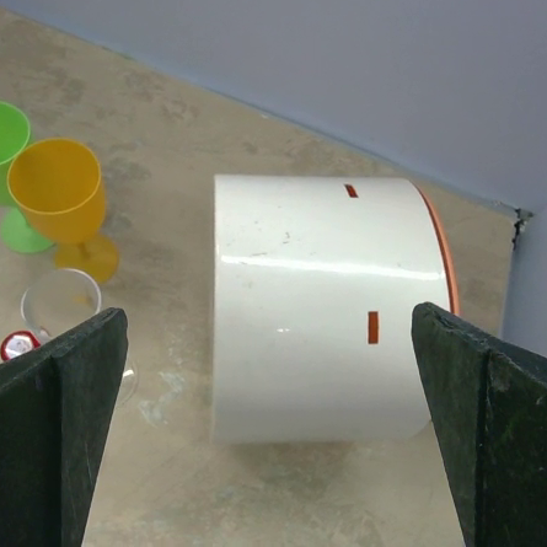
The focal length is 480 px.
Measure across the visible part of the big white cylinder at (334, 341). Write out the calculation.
True span ≈ 20.8 cm
Opposite edges: (333, 441), (337, 179)
Span in pixels = √((337 − 333)² + (441 − 179)²) = 262 px
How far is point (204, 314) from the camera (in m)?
0.572
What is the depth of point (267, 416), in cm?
34.4
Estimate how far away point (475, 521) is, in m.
0.106
